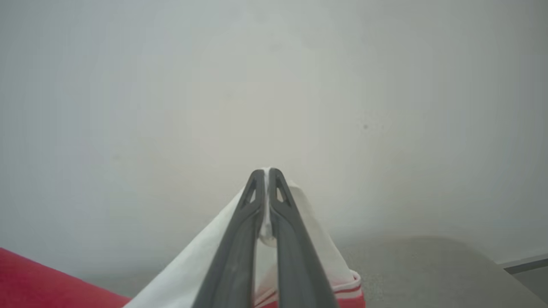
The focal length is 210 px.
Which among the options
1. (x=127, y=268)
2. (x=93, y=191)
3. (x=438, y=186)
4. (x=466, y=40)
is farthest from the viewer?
(x=127, y=268)

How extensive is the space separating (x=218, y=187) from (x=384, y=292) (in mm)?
381

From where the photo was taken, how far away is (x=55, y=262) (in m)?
0.57

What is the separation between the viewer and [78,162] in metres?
0.49

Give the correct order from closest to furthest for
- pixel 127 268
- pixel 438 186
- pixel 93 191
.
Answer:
pixel 438 186, pixel 93 191, pixel 127 268

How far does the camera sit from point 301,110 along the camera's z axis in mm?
431

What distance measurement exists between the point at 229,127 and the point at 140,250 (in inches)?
16.29

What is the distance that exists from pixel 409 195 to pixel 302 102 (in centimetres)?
32.2

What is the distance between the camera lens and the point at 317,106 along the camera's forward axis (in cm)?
42.8

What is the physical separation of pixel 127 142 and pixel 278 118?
1.131 ft

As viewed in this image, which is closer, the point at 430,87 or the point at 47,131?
the point at 430,87

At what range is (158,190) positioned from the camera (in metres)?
0.50

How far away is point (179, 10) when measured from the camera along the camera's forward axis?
0.39 m

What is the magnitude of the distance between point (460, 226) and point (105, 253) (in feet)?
3.00

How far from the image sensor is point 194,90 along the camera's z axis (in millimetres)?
429

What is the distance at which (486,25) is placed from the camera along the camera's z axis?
36.7 cm

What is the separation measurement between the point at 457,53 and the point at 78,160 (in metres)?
0.85

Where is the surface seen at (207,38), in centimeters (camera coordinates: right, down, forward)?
(-13.0, -25.6, 40.1)

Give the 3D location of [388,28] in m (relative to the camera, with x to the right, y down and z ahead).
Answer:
(0.212, -0.264, 0.380)

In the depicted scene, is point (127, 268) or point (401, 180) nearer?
point (401, 180)

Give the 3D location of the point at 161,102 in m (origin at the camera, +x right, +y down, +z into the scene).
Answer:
(-0.240, -0.145, 0.439)

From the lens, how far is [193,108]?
44.0cm

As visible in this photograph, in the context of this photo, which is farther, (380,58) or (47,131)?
(47,131)
